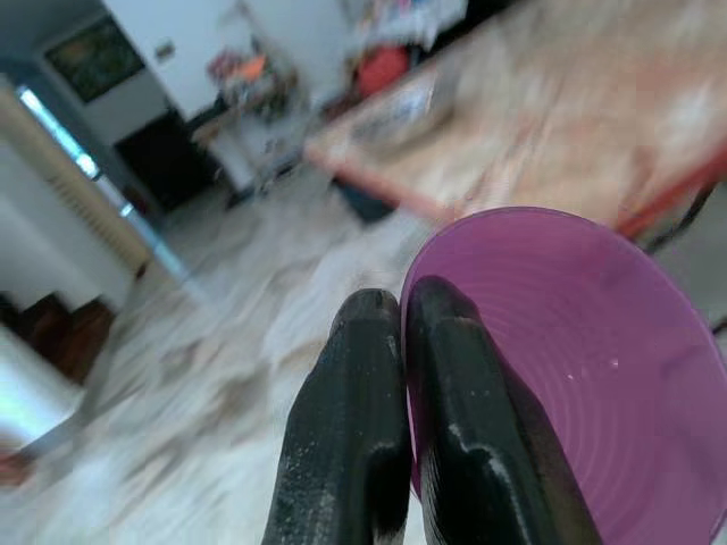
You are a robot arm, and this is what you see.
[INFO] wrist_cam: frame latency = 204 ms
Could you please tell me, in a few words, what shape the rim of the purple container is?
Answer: Round, like a circle
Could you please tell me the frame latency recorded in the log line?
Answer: 204 ms
From where this photo was taken, how far away is pixel column 569, row 261? Measure in centimeters. A rough figure will do.
Answer: 12
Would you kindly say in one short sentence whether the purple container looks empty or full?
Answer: The purple container looks empty.
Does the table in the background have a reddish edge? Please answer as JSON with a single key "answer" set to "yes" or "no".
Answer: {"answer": "yes"}
From the camera's point of view, is the purple bowl at pixel column 567, row 374 more than 30 cm away? Reply YES or NO.
Answer: NO
So how far is pixel column 633, row 249 from the purple bowl at pixel column 567, row 374? Measure in centimeters. A rough figure will do.
Answer: 4
Determine whether pixel column 637, row 48 is located at a distance greater than 100 cm from the camera. Reply YES or NO.
Answer: NO
